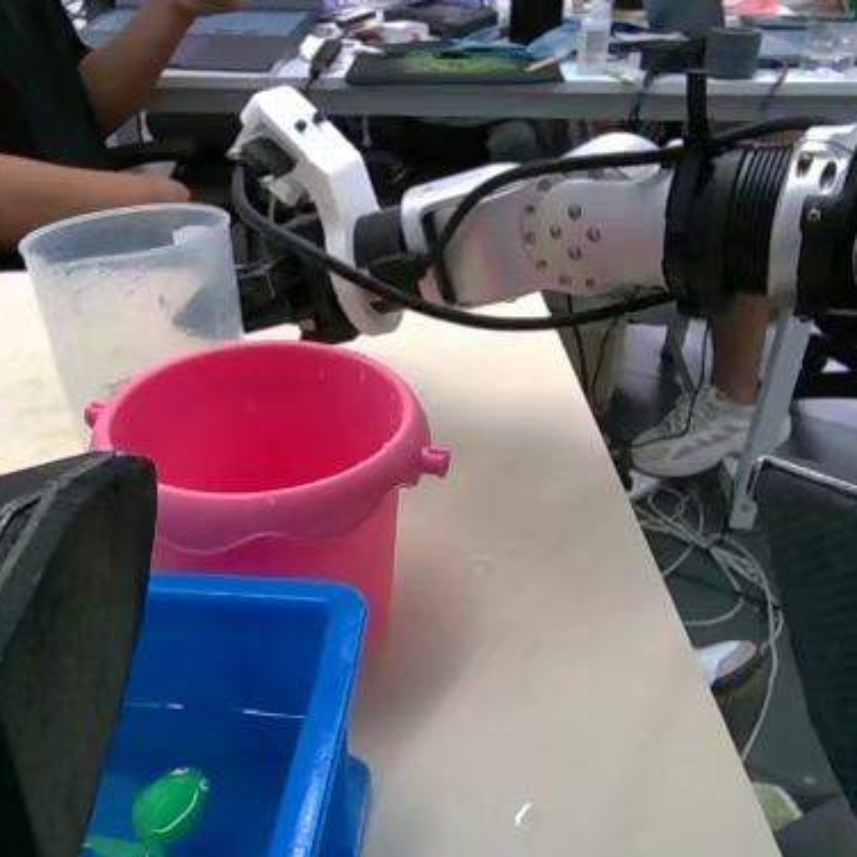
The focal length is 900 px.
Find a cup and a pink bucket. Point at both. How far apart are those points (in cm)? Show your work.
Cup: pixel (135, 281), depth ~ 38.1 cm
Pink bucket: pixel (286, 445), depth ~ 34.8 cm
Offset across the image ~ 10.1 cm
Depth offset = 38.1 - 34.8 = 3.3 cm
Total distance = sqrt(offset across the image**2 + depth offset**2) = sqrt(10.1**2 + 3.3**2) = 10.6 cm
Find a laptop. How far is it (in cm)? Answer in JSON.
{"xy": [251, 39], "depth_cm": 114.5}
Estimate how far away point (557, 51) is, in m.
1.067
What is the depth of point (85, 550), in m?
0.074
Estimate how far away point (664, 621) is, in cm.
34.6
